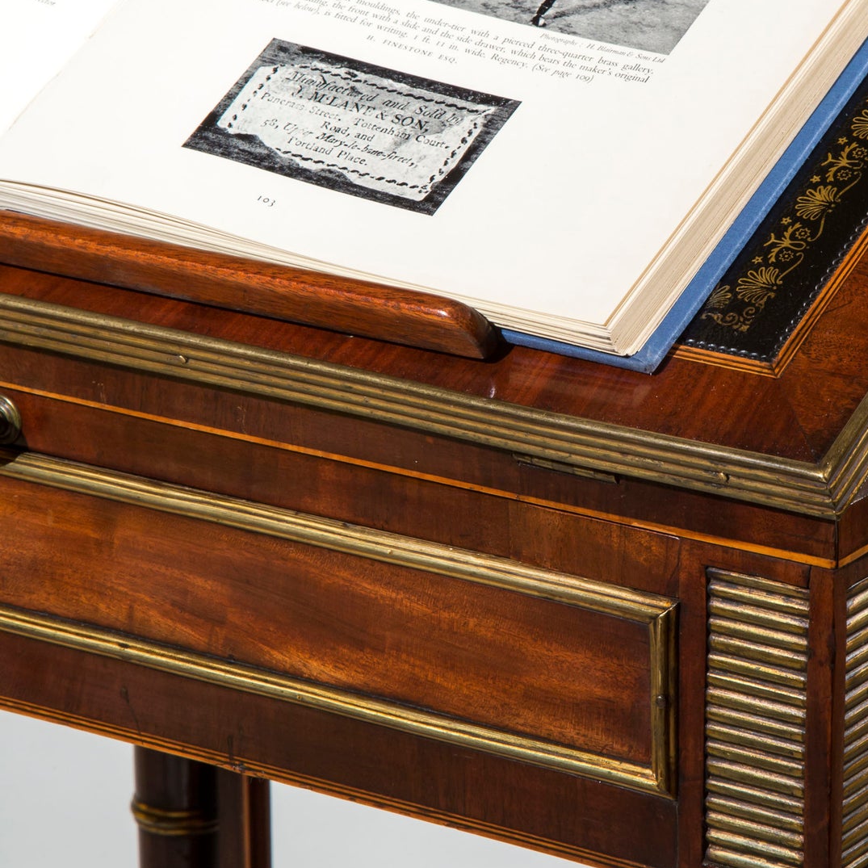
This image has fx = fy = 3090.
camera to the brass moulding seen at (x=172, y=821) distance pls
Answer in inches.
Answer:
50.6 in.
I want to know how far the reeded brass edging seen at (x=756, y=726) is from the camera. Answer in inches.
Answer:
31.4 in.
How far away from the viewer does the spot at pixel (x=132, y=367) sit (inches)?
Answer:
33.3 in.
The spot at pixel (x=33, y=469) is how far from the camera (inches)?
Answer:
34.7 in.
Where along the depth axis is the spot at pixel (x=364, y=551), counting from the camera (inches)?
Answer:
32.9 in.
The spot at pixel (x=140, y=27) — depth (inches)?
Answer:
35.5 in.
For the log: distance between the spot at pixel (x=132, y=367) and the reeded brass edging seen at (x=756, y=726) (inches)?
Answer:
7.8 in.
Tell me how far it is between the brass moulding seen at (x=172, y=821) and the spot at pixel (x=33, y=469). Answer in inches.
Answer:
17.0 in.
